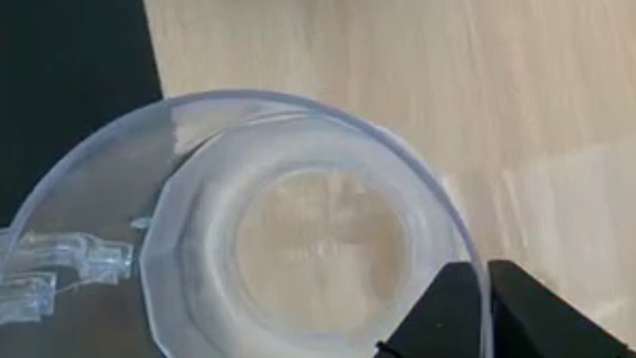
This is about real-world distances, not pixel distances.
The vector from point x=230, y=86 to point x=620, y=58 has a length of 12.8 cm.
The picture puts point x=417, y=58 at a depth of 22.3 cm.
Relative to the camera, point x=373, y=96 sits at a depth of 22.3 cm.
